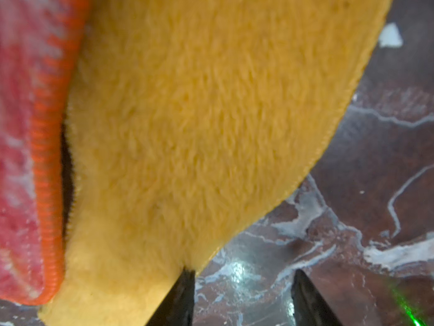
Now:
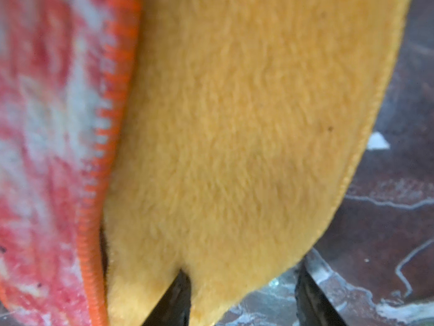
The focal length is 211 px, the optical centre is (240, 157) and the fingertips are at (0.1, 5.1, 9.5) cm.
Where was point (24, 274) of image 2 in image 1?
out of view
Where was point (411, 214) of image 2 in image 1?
[411, 134]
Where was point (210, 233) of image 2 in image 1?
[201, 149]
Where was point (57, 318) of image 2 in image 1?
out of view
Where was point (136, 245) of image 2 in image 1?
[109, 163]
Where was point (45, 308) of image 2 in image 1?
out of view
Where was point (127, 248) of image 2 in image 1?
[98, 166]
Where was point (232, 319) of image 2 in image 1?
[214, 271]
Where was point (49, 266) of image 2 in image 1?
out of view
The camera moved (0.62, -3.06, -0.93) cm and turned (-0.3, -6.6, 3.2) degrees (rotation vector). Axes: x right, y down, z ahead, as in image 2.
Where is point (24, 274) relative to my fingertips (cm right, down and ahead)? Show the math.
In image 1: out of view, so can't triangulate
Depth ~ 8.9 cm
Right of the camera ~ -9.1 cm
Down from the camera ~ 4.6 cm
From the fingertips = (right, down, depth) - fingertips = (-9.1, 4.6, 8.9) - (0.1, 5.1, 9.5) = (-9.2, -0.5, -0.6) cm
Between the fingers? no
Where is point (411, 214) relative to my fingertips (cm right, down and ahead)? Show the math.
In image 1: (411, 134)
Lens distortion: small
With the camera's turn undone = (411, 134) rotated by (0.3, 6.6, -3.2) degrees = (454, 119)
Disparity in y = 119 - 214 = -95 px
Pixels from centre = 119 - 157 = -38 px
Depth = (focal length * move down - pixels from centre * move ahead) / disparity = (211 * (-3.06) - (-38) * (-0.93)) / (-95) = (-645.66 - 35.34) / (-95) = -681 / (-95) = 7.2 cm
Right of the camera = (x - centre x) * depth / focal length = (411 - 240) * 7.2 / 211 = 5.8 cm
Down from the camera = (y - centre y) * depth / focal length = (214 - 157) * 7.2 / 211 = 1.9 cm
From the fingertips = (right, down, depth) - fingertips = (5.8, 1.9, 7.2) - (0.1, 5.1, 9.5) = (5.7, -3.2, -2.3) cm
Between the fingers? no
